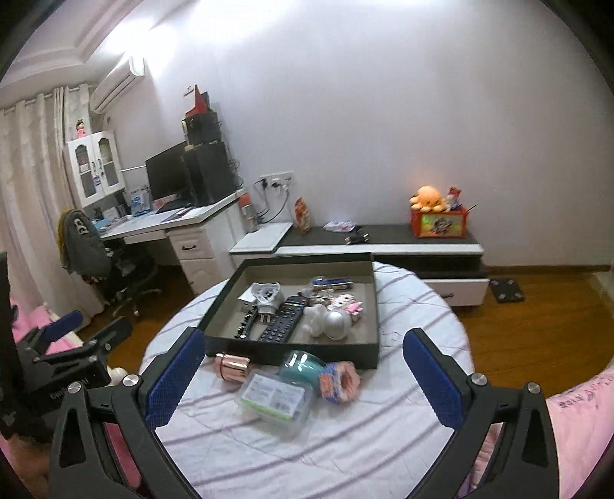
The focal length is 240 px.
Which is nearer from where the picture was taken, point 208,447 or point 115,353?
point 208,447

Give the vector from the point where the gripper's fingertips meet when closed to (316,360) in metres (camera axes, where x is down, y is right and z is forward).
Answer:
(0.085, 0.015, 0.151)

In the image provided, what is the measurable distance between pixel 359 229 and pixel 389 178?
1.220 ft

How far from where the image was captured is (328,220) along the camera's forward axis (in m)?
1.565

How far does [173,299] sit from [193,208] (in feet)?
2.993

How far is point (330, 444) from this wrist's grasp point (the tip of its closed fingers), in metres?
0.187

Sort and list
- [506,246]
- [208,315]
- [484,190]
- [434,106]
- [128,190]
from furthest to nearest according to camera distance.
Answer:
1. [128,190]
2. [506,246]
3. [484,190]
4. [434,106]
5. [208,315]

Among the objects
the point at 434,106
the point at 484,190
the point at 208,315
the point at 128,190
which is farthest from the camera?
the point at 128,190

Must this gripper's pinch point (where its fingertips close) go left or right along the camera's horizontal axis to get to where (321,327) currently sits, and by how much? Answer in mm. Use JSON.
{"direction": "right", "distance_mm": 27}

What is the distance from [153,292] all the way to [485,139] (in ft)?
9.708

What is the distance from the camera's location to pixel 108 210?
1809 mm

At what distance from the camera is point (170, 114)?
4.601 feet

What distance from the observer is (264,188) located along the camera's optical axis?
155.1 cm

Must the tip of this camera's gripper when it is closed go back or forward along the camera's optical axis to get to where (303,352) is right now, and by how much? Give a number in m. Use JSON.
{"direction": "forward", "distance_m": 0.156}

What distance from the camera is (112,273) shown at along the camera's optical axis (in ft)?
4.860

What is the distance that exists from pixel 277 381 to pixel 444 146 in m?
1.481

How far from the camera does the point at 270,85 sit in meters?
1.179

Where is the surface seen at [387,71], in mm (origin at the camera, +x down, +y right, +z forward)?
(-1111, 490, 971)

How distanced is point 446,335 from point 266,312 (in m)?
0.302

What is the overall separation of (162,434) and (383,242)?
4.131ft

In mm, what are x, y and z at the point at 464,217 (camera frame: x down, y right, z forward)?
(-256, 907, 1084)

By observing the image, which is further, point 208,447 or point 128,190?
point 128,190

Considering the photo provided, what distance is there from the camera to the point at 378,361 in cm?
28.2

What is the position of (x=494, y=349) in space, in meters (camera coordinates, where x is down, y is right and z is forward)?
(0.456, 1.010, 0.884)

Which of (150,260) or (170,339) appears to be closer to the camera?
(170,339)

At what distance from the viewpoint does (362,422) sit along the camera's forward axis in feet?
0.740

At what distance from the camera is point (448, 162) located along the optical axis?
1.151 m
